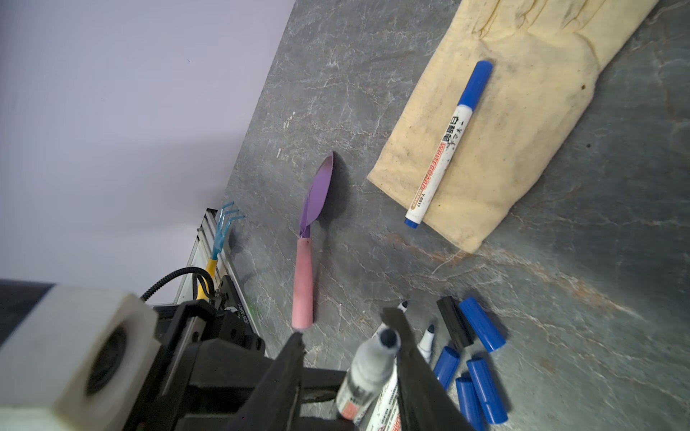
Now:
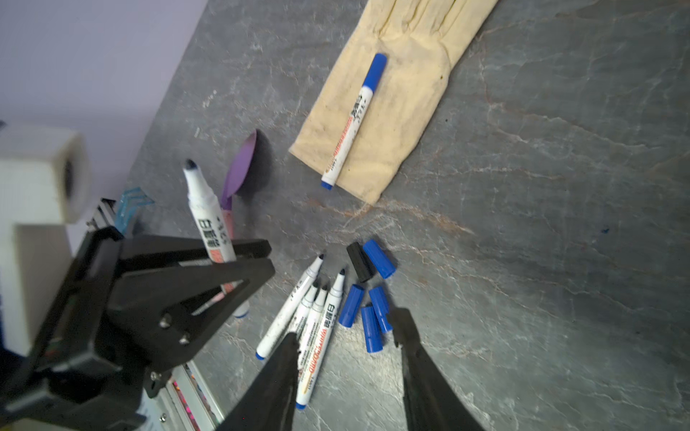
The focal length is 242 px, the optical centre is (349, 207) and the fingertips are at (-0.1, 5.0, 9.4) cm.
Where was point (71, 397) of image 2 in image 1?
out of view
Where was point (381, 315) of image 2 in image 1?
[486, 400]
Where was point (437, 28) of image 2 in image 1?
[575, 15]
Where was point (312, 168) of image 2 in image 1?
[393, 199]
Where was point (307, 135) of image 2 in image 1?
[388, 161]
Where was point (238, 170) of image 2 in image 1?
[317, 198]
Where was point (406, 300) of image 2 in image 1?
[520, 385]
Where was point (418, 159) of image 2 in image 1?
[541, 198]
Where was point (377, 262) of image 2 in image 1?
[479, 327]
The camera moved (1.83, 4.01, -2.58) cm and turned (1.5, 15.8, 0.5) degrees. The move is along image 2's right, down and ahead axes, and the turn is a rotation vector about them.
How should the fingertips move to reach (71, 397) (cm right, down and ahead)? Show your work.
Match in image 1: out of view, so can't triangulate
Depth by eye: about 10.6 cm
Right of the camera: about -12.2 cm
Down from the camera: about 7.8 cm
From the fingertips = (right, down, depth) - fingertips = (-12.2, 7.8, 10.6) - (-0.1, 5.0, 9.4) = (-12.1, 2.8, 1.2) cm
Between the fingers? no
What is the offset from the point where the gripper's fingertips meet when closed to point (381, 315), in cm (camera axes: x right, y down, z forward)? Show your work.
Match in image 1: (486, 400)
Lens distortion: small
Without the rotation = (486, 400) rotated by (-1.5, -15.8, -0.5) degrees = (411, 388)
Disparity in y = 388 - 315 = 73 px
Pixels from centre = 388 - 207 = 181 px
Depth = (focal length * move down - pixels from centre * move ahead) / disparity = (242 * 4.01 - 181 * (-2.58)) / 73 = (970.42 - (-466.98)) / 73 = 1437.4 / 73 = 19.7 cm
Right of the camera: about 2.7 cm
Down from the camera: about 8.2 cm
From the fingertips = (right, down, depth) - fingertips = (2.7, 8.2, 19.7) - (-0.1, 5.0, 9.4) = (2.8, 3.2, 10.3) cm
Between the fingers? no
